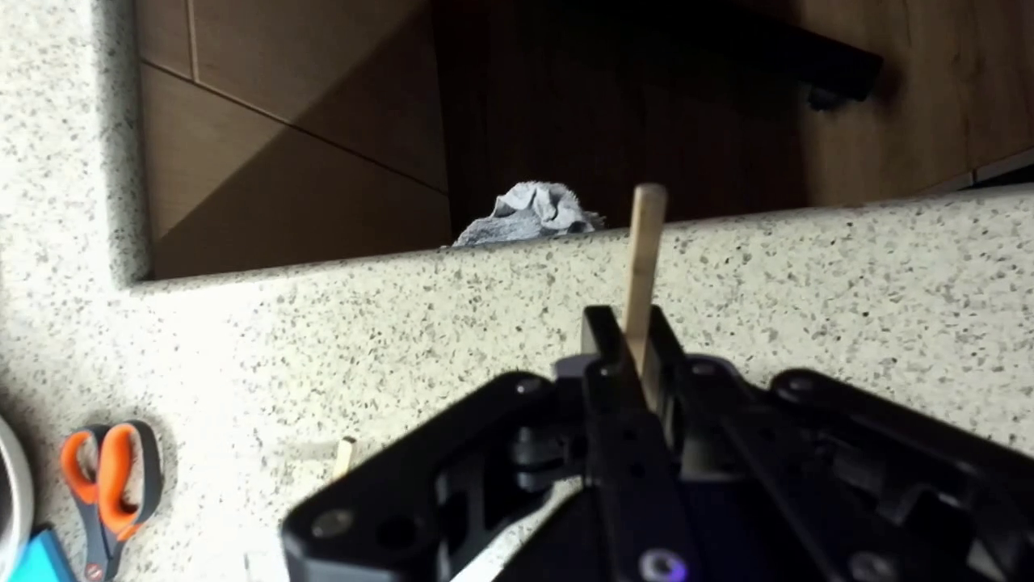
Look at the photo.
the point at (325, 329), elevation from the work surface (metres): 0.000
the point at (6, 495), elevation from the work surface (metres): 0.024
